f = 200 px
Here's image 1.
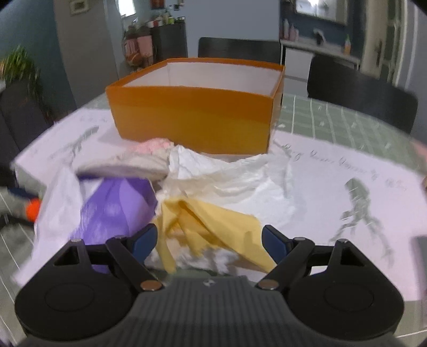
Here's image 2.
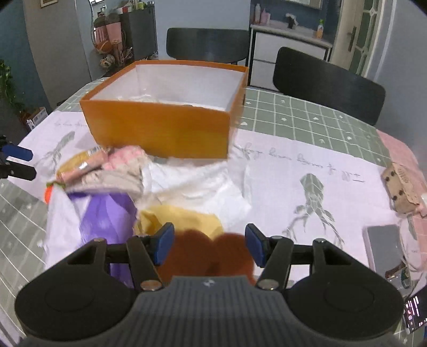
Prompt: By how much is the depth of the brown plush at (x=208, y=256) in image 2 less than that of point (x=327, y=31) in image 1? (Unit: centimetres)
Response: 123.7 centimeters

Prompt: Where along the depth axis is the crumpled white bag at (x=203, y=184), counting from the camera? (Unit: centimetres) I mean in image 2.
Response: 28.0 centimeters

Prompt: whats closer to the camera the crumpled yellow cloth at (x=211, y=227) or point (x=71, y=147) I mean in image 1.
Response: the crumpled yellow cloth at (x=211, y=227)

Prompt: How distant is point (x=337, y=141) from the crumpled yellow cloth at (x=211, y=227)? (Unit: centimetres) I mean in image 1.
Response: 33.4 centimeters

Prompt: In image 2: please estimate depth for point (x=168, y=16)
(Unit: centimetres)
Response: 143.3 centimeters

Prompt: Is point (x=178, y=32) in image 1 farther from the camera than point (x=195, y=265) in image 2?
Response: yes

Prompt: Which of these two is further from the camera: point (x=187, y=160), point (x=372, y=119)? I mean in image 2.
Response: point (x=372, y=119)

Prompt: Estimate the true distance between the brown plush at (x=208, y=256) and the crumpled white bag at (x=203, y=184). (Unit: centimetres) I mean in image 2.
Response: 10.6 centimeters

